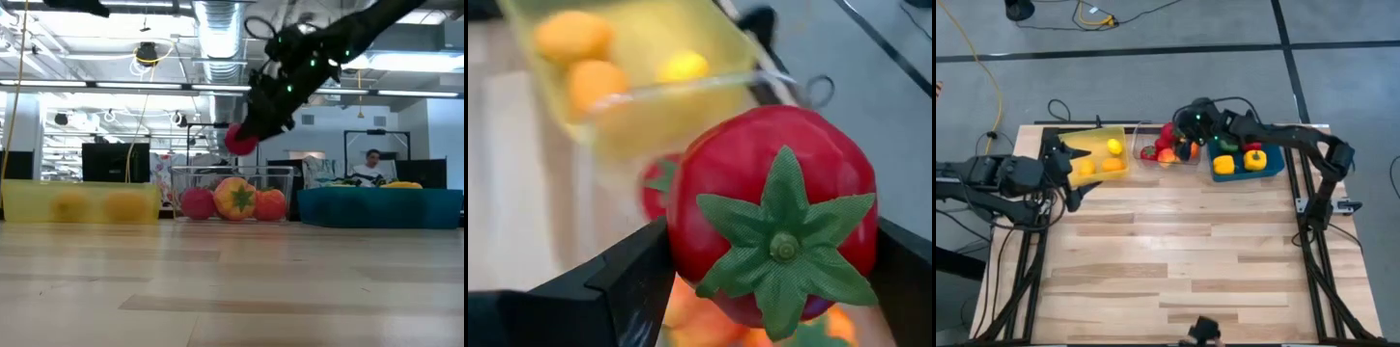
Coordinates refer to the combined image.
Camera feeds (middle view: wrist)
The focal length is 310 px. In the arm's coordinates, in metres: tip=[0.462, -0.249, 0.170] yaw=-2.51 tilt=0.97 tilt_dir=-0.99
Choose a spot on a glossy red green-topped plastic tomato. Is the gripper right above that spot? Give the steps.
Glossy red green-topped plastic tomato: pixel (771, 224)
Where the gripper would land: (768, 229)
Error right in the image ≈ -0.006 m
Error up in the image ≈ -0.013 m
Image right, in the arm's axes = (cos(yaw), sin(yaw)) = (cos(-2.51), sin(-2.51)) = (-0.807, -0.590)
Image up, in the arm's axes = (-sin(yaw), cos(yaw)) = (0.590, -0.807)
Move = error right × image right + error up × image up = -0.006 × (-0.807, -0.590) + (-0.013) × (0.590, -0.807) = (-0.003, 0.014) m
Goal = tip + move = (0.462, -0.249) + (-0.003, 0.014) = (0.459, -0.235) m
Length of the move = √((-0.003)² + 0.014²) = 0.014 m
Lined up (within 0.02 m)? 0.014 < 0.02, so yes
